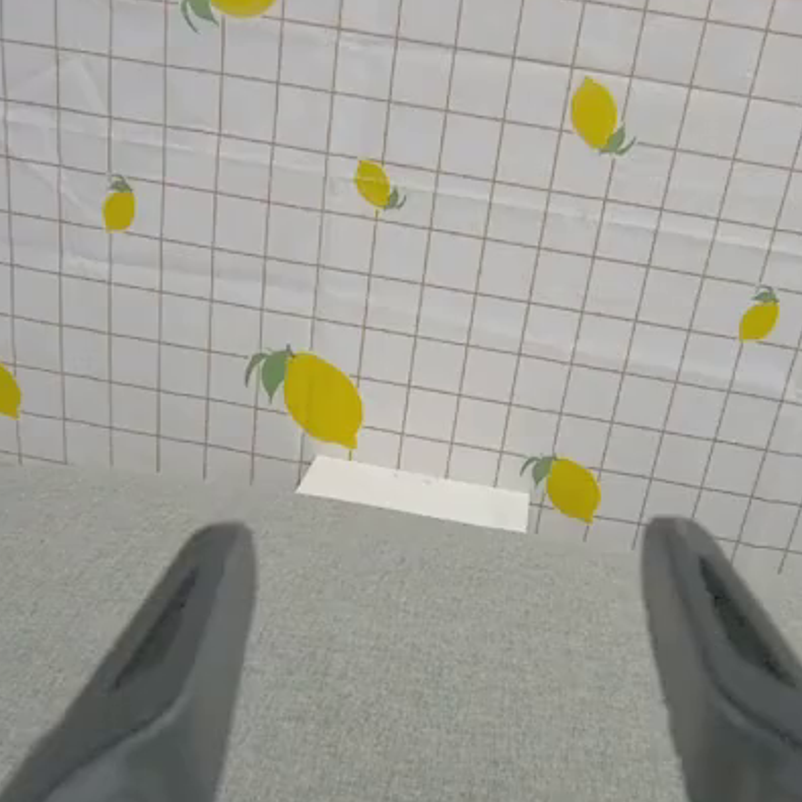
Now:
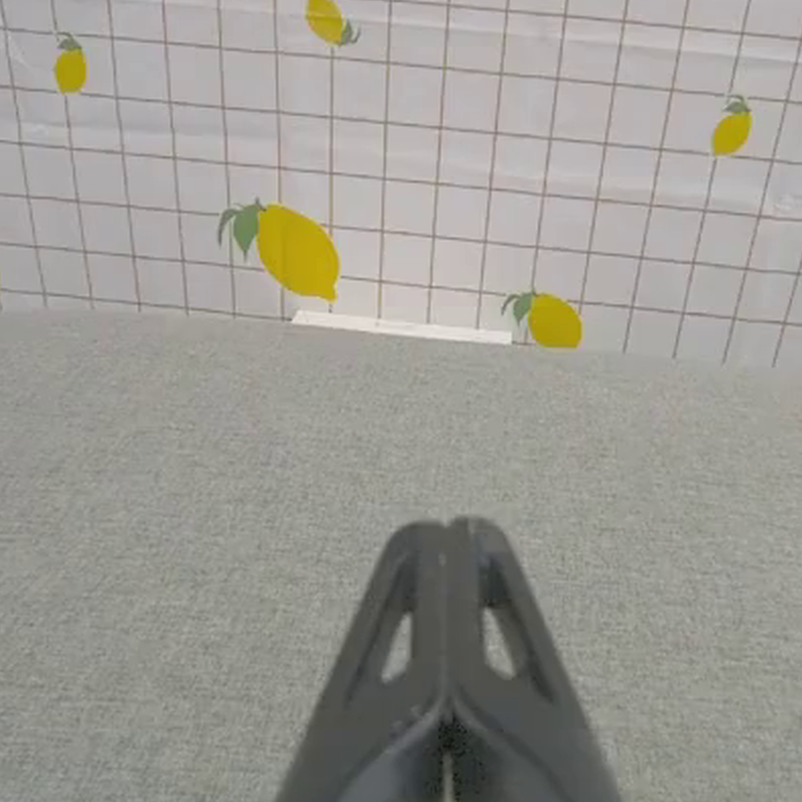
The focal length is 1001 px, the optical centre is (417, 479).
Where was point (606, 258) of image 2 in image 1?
[628, 429]
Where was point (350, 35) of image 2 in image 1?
[395, 200]
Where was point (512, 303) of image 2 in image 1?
[532, 465]
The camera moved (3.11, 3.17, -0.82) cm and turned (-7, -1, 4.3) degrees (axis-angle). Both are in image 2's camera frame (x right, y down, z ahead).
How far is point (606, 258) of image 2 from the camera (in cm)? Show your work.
Same point in image 1: (628, 429)
Lens distortion: small
Corrected for the turn = (628, 429) rotated by (7, 1, -4.3) degrees = (640, 288)
Disparity in x = 640 - 606 = 34 px
Pixels from centre = 640 - 417 = 223 px
Depth = (focal length × move right - pixels from centre × move ahead) / disparity = (1001 × 3.11 - 223 × (-0.82)) / 34 = (3113.11 - (-182.86)) / 34 = 3295.97 / 34 = 96.9 cm
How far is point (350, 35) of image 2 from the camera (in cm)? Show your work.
Same point in image 1: (395, 200)
Lens distortion: small
Corrected for the turn = (395, 200) rotated by (7, 1, -4.3) degrees = (385, 65)
Disparity in x = 385 - 350 = 35 px
Pixels from centre = 385 - 417 = -32 px
Depth = (focal length × move right - pixels from centre × move ahead) / disparity = (1001 × 3.11 - (-32) × (-0.82)) / 35 = (3113.11 - 26.24) / 35 = 3086.87 / 35 = 88.2 cm
